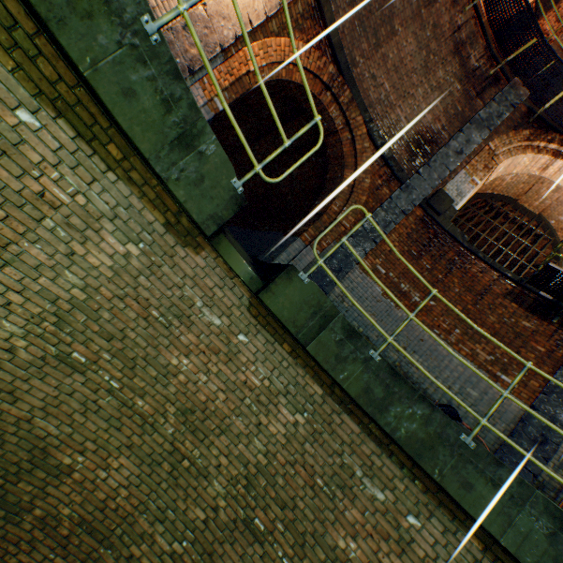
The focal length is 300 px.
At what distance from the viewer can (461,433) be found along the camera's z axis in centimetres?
365

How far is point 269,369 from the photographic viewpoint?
4.20 metres

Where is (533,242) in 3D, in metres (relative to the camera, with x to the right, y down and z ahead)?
(9.95, -1.54, 11.97)

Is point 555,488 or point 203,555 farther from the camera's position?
point 555,488

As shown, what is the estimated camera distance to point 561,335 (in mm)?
6935

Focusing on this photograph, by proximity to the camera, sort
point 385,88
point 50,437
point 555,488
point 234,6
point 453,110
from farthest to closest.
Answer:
point 453,110, point 385,88, point 555,488, point 50,437, point 234,6

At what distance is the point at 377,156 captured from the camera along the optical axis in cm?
819

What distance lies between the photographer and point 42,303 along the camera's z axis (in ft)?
9.94

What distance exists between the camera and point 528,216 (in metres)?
11.5

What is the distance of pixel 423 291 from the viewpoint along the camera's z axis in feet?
25.9

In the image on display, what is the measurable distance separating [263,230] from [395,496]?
9913 mm

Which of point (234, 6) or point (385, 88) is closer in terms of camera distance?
point (234, 6)

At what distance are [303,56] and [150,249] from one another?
5.90m

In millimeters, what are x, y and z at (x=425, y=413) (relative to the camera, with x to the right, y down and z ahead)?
(1841, 1692, 3803)

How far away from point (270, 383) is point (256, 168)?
9.25 feet

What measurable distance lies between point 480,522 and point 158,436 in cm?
384

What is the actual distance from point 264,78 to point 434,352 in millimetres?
7382

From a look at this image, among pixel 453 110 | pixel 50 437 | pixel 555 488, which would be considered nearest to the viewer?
pixel 50 437

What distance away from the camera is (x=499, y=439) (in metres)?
6.22

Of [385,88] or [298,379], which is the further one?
[385,88]

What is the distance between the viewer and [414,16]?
793cm

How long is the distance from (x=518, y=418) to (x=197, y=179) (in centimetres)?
779

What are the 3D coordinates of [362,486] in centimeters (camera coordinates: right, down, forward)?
(106, 268, 385)
